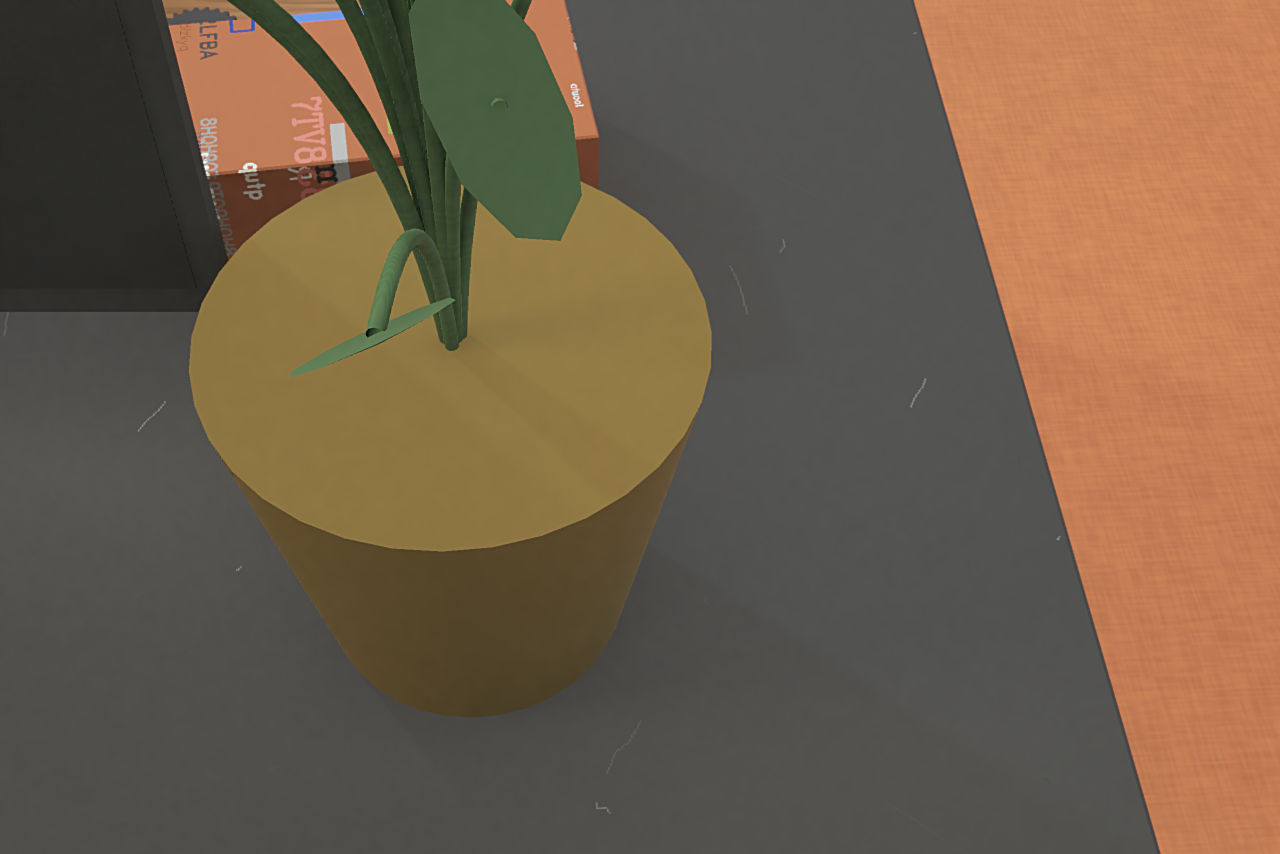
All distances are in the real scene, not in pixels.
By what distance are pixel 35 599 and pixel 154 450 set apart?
0.226 ft

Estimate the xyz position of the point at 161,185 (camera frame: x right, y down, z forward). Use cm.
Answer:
(-13.4, -6.8, 42.6)

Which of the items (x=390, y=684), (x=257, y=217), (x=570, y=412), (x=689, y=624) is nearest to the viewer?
(x=570, y=412)

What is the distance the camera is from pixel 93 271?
451mm

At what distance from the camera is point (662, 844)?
18.23 inches

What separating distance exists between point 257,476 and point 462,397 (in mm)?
57

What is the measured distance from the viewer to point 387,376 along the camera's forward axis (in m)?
0.408

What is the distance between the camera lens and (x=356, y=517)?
37.9 centimetres

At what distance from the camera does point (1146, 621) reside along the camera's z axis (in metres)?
1.253

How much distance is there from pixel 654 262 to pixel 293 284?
102 mm

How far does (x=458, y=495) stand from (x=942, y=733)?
0.195 metres

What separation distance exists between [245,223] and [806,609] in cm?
25.7

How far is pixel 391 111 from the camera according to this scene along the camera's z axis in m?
0.347

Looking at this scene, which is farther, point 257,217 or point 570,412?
point 257,217

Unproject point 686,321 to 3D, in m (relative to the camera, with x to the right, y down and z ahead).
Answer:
(0.013, -0.029, 0.424)

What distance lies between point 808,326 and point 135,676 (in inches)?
10.99

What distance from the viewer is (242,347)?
41.2 centimetres

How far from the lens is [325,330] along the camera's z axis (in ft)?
1.369

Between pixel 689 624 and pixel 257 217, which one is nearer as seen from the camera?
pixel 689 624

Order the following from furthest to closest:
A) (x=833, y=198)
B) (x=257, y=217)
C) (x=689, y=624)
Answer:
(x=833, y=198) → (x=257, y=217) → (x=689, y=624)

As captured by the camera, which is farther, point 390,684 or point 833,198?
point 833,198

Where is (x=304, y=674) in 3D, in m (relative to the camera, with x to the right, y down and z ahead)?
(-0.109, 0.081, 0.495)

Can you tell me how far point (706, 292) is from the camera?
1.990 ft
